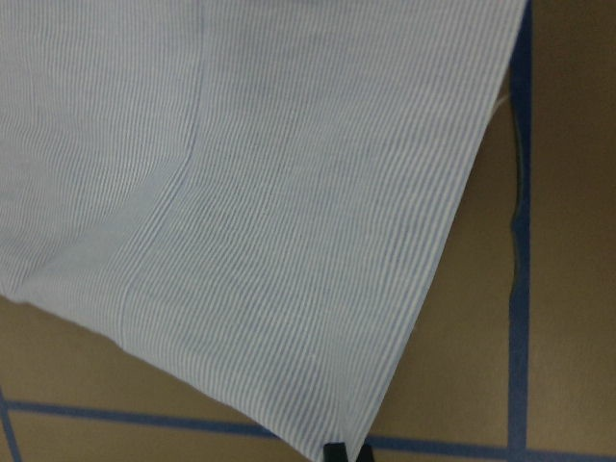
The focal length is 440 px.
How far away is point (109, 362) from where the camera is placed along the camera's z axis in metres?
0.305

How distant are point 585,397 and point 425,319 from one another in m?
0.089

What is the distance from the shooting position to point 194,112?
0.785 ft

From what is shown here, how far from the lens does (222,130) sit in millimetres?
234

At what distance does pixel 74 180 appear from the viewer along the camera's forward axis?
267 mm

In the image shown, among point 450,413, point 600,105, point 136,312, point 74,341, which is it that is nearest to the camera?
point 600,105

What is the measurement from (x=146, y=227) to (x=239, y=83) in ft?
0.299

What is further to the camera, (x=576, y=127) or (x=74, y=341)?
(x=74, y=341)

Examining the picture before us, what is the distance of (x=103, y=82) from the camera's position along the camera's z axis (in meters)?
0.252

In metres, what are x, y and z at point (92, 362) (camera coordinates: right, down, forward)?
(-0.150, 0.092, 0.309)

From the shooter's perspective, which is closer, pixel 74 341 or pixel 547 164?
pixel 547 164

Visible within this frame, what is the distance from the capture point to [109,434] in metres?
0.321

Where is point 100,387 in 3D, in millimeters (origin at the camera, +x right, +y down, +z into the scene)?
(-147, 111, 312)

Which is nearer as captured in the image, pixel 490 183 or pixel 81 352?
pixel 490 183

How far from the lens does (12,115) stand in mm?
272

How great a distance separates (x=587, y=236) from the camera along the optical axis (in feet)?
0.699

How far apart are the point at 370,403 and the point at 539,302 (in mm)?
107

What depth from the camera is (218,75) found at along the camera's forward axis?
0.758ft

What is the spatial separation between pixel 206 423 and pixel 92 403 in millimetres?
90

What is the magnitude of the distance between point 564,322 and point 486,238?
0.188 ft

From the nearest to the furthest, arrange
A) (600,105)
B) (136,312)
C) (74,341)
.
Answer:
(600,105) → (136,312) → (74,341)

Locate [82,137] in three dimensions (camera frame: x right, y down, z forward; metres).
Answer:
(-0.134, -0.055, 0.263)

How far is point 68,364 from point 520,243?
0.305m
